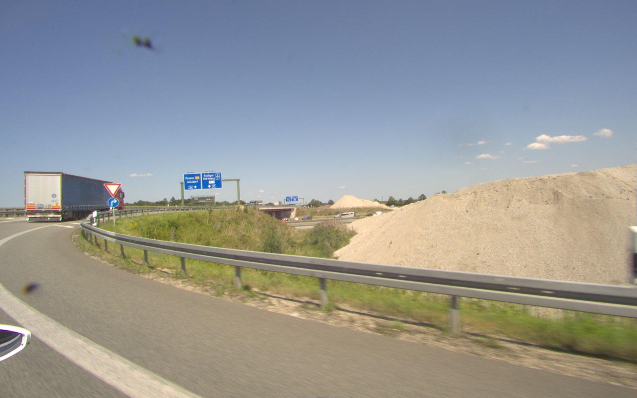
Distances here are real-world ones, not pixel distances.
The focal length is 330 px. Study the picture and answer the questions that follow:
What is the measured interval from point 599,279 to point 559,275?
191 centimetres

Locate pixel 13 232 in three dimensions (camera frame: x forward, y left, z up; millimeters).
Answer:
(16985, 15956, -1398)

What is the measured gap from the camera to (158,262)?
903cm

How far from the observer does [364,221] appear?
62555mm

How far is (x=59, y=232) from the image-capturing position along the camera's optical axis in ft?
57.0

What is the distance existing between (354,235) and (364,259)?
18.6 metres

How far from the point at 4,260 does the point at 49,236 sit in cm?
744

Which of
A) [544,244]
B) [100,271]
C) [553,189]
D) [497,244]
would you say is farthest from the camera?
[553,189]

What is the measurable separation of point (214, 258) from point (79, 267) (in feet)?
13.9

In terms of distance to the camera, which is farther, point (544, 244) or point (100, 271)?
point (544, 244)

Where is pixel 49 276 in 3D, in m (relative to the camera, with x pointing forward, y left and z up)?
(7.14, 5.91, -1.50)

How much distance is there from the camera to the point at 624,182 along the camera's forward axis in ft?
86.5

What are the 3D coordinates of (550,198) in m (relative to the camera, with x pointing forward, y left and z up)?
(26.60, -18.92, 0.54)

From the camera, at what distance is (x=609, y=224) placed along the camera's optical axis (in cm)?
2262

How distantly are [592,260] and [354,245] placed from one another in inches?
1055

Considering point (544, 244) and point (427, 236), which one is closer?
point (544, 244)

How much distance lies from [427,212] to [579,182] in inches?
487

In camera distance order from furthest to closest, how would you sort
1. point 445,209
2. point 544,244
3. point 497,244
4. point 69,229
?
point 445,209, point 497,244, point 544,244, point 69,229

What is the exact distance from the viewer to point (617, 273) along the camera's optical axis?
769 inches

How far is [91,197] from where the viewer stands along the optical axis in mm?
33307

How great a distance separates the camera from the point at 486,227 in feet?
87.3

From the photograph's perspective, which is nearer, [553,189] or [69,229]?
[69,229]

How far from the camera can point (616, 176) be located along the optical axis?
1061 inches
